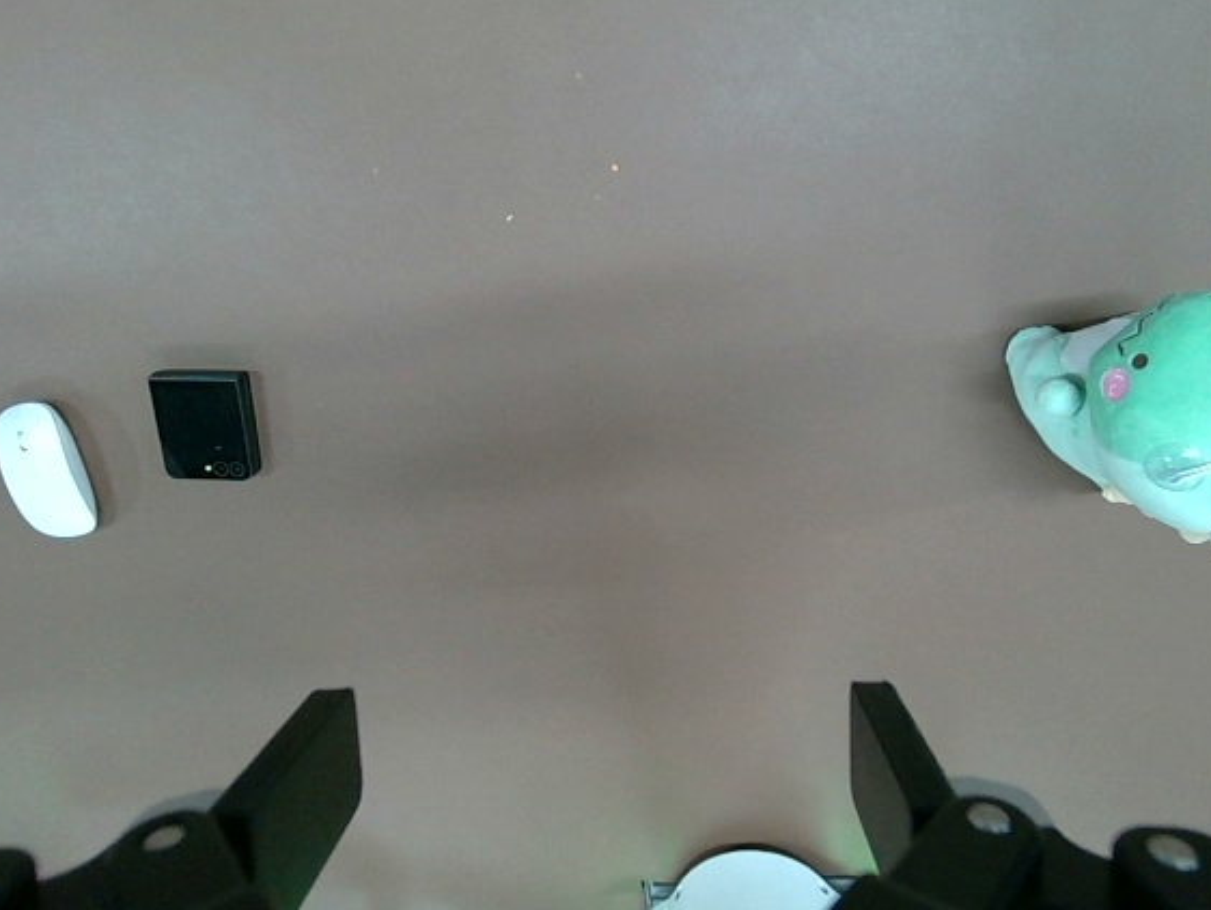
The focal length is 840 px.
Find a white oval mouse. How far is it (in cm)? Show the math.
Location: (48, 469)
Edge pixels: (20, 405), (67, 537)
Apparent span = √((67 - 20)² + (537 - 405)²) = 140 px
Actual span ≈ 11.2 cm
Depth = focal length · actual span / apparent span = 840 · 11.2 / 140 = 67.2 cm
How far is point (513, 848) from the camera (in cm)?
72.9
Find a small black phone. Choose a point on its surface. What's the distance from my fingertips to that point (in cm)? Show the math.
Where the fingertips would meet: at (604, 699), depth ≈ 16.4 cm
Small black phone: at (205, 423), depth ≈ 62.8 cm
Ahead = object depth - fingertip depth = 62.8 - 16.4 = 46.4 cm
Right of the fingertips ≈ -33.3 cm
Down from the fingertips ≈ -3.9 cm
Distance = √(ahead² + right² + down²) = √(46.4² + (-33.3)² + (-3.9)²) = 57.2 cm
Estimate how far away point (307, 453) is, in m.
0.643
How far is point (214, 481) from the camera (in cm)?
65.8
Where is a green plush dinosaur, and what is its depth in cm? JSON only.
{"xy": [1171, 410], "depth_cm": 40.1}
